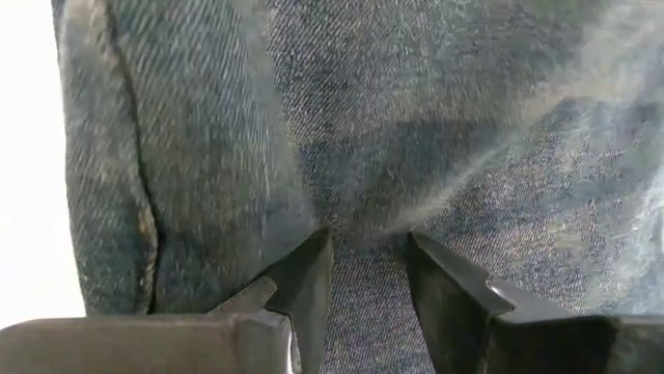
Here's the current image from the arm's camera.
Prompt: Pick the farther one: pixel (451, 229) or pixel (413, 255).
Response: Pixel (451, 229) is the farther one.

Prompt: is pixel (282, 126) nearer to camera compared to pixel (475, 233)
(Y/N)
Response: Y

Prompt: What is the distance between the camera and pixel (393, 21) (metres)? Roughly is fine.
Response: 0.10 m from the camera.

